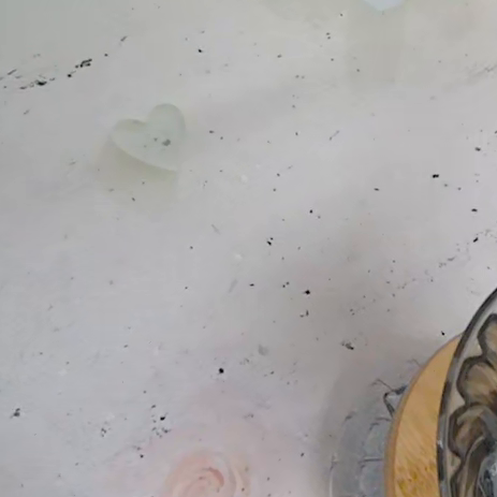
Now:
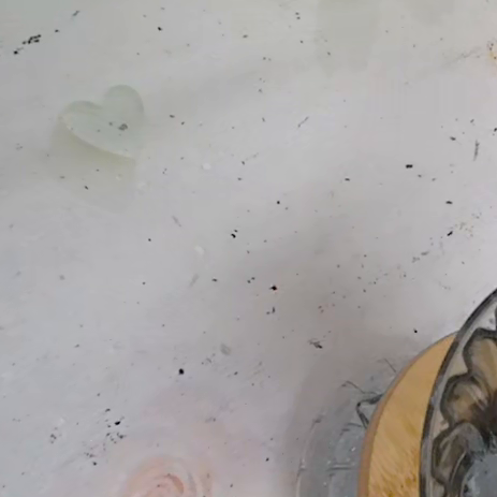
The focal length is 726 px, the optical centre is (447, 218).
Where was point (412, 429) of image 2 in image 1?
[433, 412]
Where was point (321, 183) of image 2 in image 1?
[351, 192]
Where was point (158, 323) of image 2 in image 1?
[199, 325]
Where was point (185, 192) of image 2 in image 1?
[224, 203]
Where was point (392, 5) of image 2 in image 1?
[418, 24]
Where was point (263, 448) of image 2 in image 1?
[298, 443]
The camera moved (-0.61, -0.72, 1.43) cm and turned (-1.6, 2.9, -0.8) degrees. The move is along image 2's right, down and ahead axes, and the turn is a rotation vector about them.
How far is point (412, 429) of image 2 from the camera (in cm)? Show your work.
Same point in image 1: (433, 412)
Lens distortion: small, but non-square pixels can throw off triangulation
Estimated depth ~ 22.4 cm
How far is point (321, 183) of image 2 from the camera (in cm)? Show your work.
Same point in image 1: (351, 192)
Lens distortion: small
Corrected for the turn = (351, 192) rotated by (1.6, -2.9, 0.8) degrees = (314, 170)
Disparity in y = 170 - 183 = -13 px
Pixels from centre = 170 - 218 = -48 px
Depth = (focal length * move down - pixels from centre * move ahead) / disparity = (726 * (-0.72) - (-48) * 1.43) / (-13) = (-522.72 - (-68.64)) / (-13) = -454.08 / (-13) = 34.9 cm
